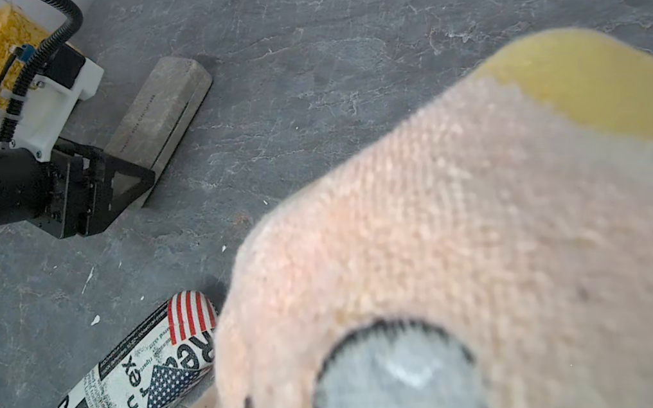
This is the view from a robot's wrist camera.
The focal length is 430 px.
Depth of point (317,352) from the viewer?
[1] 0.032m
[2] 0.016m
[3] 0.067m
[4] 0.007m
[3] 0.067m
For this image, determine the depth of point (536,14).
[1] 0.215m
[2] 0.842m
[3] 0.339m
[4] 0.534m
[3] 0.339m
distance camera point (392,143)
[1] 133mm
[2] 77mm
[2] 77mm
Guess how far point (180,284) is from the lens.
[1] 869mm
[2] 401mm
[2] 401mm
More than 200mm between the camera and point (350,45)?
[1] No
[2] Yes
[2] Yes
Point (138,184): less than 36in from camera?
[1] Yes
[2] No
[1] Yes
